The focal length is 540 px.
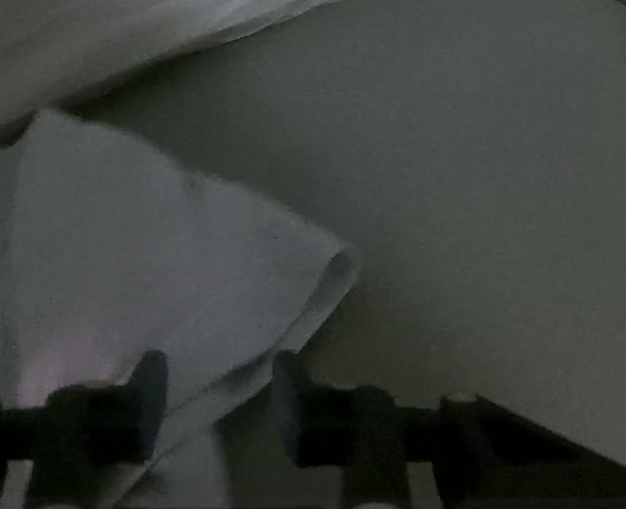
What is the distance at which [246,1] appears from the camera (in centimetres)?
37.7

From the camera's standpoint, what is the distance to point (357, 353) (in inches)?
8.48

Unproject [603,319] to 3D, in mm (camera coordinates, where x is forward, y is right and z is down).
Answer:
(196, 119, 27)

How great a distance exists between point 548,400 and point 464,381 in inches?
1.32

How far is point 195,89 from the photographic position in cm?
38.9

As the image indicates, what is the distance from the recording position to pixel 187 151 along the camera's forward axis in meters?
0.337

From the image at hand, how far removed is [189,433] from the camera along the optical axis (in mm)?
196

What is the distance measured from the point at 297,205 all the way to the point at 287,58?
0.536ft

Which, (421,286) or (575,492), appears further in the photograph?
(421,286)

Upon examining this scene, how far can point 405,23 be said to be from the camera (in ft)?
1.276

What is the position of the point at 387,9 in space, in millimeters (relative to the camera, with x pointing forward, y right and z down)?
(408, 66, -197)

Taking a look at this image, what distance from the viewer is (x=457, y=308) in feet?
0.718

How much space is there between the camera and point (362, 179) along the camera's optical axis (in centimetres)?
28.3

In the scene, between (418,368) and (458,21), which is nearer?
(418,368)

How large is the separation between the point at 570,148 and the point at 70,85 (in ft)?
1.156

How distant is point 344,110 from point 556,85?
5.37 inches

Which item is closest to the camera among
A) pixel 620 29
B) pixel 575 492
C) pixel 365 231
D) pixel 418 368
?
pixel 575 492

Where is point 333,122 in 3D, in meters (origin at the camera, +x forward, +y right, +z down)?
(0.321, 0.013, -0.079)

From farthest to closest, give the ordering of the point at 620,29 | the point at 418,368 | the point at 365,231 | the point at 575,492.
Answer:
the point at 620,29 → the point at 365,231 → the point at 418,368 → the point at 575,492

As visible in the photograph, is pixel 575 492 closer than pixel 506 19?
Yes

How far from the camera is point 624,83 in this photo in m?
0.287

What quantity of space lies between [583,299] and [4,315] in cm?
29.8

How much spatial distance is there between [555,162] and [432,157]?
0.067m
